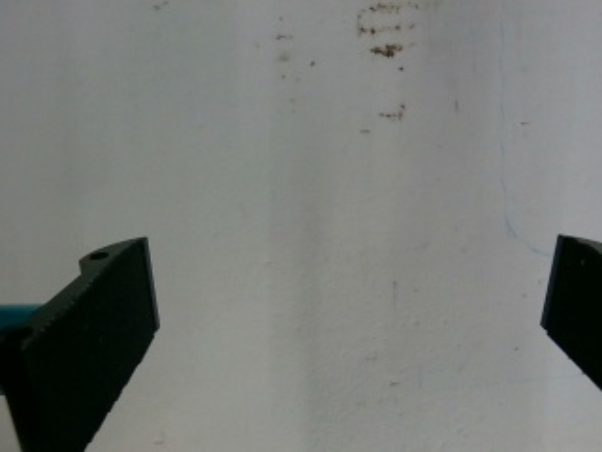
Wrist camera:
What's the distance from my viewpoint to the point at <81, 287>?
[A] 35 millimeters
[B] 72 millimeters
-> B
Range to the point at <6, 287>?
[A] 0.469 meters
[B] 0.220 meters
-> B
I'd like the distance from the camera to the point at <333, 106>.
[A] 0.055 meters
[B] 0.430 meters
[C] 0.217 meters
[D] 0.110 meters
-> C
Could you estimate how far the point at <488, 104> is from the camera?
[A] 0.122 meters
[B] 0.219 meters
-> B
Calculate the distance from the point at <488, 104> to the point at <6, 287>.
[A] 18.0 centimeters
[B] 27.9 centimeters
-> B
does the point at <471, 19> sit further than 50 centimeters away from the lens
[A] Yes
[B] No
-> B
